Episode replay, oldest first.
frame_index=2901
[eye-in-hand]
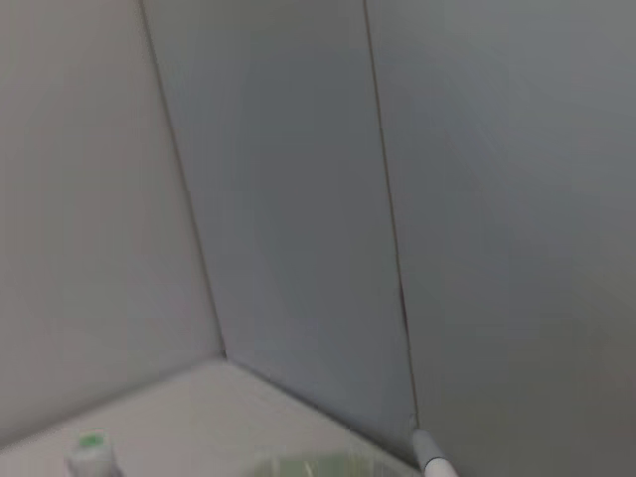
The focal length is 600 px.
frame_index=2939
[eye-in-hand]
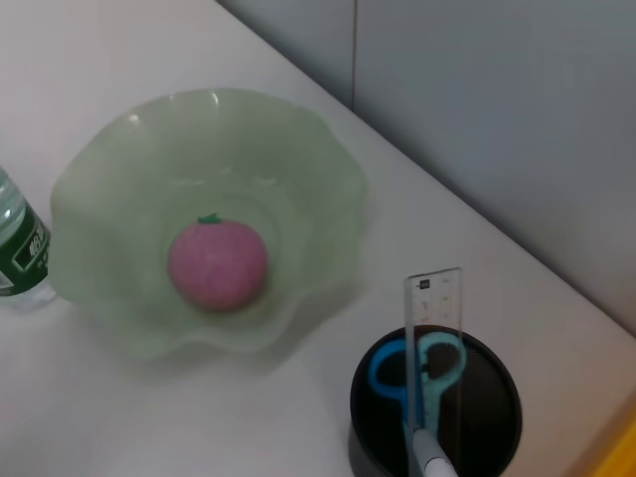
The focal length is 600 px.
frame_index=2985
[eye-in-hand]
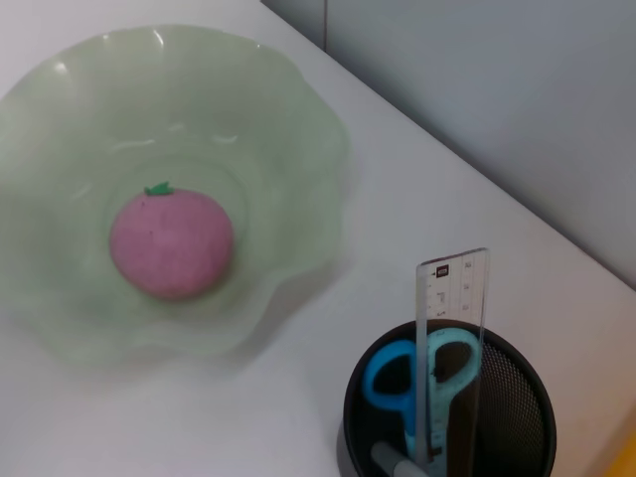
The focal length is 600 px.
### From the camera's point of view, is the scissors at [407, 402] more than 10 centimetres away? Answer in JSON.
{"value": true}

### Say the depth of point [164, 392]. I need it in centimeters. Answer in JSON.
{"value_cm": 34.0}

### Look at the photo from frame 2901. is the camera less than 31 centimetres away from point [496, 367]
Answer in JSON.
{"value": false}

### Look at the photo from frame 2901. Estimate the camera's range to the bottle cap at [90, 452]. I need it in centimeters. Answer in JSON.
{"value_cm": 43.5}

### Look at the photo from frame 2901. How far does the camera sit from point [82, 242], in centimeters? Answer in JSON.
{"value_cm": 81.7}

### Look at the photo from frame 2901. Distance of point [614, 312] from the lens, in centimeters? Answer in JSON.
{"value_cm": 41.6}

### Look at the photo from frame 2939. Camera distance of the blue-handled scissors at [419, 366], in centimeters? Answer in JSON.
{"value_cm": 30.5}

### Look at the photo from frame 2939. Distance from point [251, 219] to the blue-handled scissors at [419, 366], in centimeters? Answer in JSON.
{"value_cm": 21.2}

